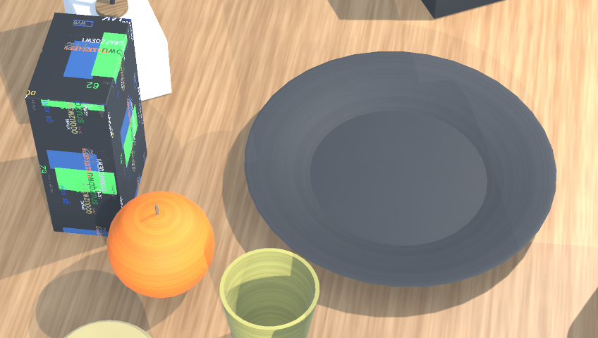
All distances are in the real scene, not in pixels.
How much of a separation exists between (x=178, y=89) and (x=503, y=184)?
0.307 m

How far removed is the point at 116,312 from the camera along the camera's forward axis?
100.4 cm

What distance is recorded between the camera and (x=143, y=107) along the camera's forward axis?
1148 millimetres

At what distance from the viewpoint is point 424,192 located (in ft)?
3.550

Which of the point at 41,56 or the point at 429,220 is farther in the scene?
the point at 429,220

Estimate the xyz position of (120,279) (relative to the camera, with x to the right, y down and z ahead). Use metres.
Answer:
(-0.138, 0.086, 0.988)

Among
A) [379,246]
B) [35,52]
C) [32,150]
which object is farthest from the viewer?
[35,52]

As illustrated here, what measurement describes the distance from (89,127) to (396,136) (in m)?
0.297

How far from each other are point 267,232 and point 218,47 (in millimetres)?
225

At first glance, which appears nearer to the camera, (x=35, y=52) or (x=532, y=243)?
(x=532, y=243)

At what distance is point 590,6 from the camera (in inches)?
48.93

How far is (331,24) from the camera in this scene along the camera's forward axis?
1.222m

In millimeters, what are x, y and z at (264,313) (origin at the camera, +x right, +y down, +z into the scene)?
(-27, 112, 990)

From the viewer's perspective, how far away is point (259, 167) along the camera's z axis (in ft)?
3.534

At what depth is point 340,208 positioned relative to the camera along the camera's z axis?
1070mm

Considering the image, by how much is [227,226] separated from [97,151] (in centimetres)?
14.4

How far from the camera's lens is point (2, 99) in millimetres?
1152
